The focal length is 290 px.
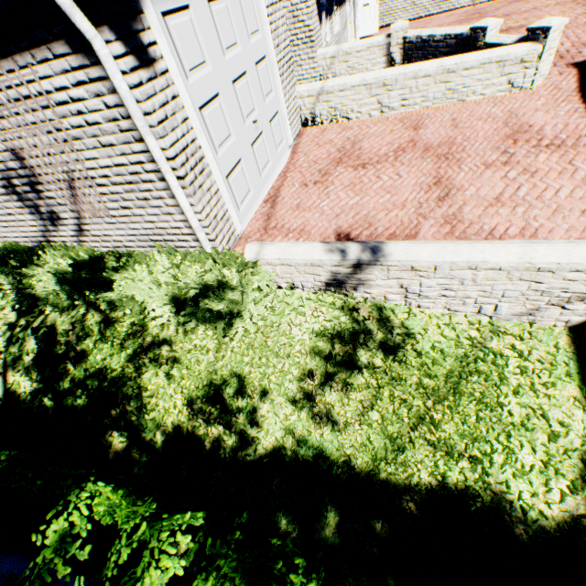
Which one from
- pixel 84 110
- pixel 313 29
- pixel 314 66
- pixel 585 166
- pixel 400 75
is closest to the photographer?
pixel 84 110

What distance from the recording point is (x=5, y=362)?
15.9ft

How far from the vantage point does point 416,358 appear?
3.69m

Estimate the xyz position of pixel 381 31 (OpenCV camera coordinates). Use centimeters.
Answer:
(438, -1295, 1452)

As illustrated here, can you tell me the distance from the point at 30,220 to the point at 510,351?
24.4ft

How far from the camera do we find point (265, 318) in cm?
421

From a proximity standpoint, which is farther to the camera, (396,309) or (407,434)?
(396,309)

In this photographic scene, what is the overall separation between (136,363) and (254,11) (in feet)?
19.9

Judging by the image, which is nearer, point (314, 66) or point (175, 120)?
point (175, 120)

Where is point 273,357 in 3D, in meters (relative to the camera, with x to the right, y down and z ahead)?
(-0.26, 0.85, 3.88)

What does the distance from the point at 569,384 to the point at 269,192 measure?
5421mm

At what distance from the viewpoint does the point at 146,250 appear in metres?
4.73

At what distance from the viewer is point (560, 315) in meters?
3.52

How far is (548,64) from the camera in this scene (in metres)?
5.65

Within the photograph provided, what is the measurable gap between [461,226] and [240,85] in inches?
162

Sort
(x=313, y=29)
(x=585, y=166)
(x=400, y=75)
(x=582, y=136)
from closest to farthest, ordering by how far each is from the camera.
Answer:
(x=585, y=166) < (x=582, y=136) < (x=400, y=75) < (x=313, y=29)

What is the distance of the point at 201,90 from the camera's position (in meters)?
3.81

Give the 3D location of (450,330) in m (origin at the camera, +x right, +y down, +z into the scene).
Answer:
(2.05, 0.48, 3.80)

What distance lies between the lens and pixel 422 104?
255 inches

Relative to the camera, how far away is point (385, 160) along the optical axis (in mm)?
5910

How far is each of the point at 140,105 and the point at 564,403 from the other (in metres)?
5.46

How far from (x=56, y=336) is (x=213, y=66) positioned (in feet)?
15.6
